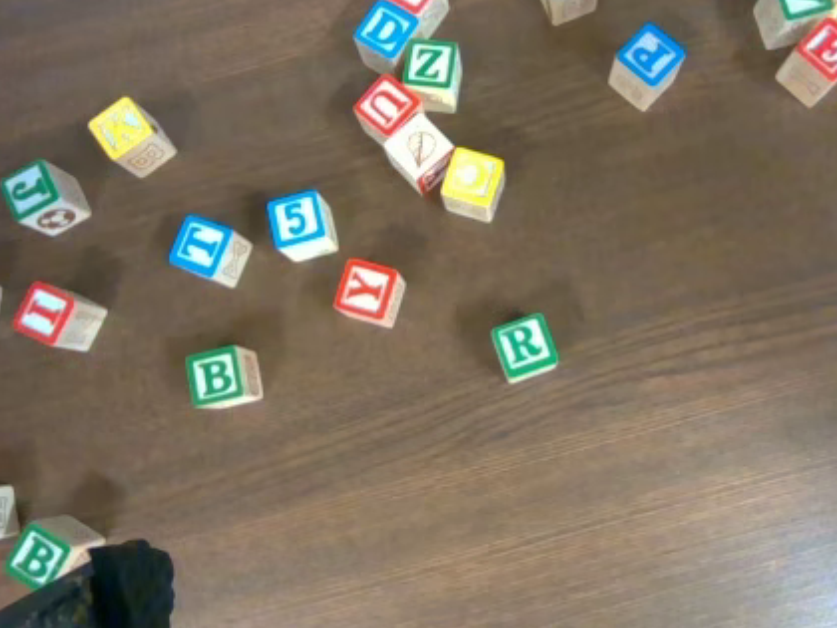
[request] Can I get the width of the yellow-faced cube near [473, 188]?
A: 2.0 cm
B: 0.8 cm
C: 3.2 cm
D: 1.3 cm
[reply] C
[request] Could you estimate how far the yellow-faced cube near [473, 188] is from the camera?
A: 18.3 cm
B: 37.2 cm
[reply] B
